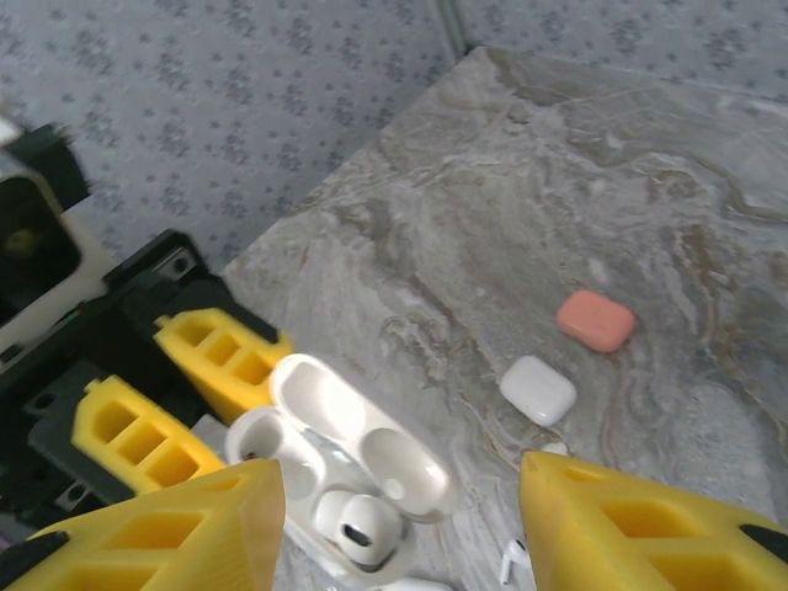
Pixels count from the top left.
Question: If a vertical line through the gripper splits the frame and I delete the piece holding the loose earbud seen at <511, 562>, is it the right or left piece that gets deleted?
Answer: right

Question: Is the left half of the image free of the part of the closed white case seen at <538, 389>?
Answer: yes

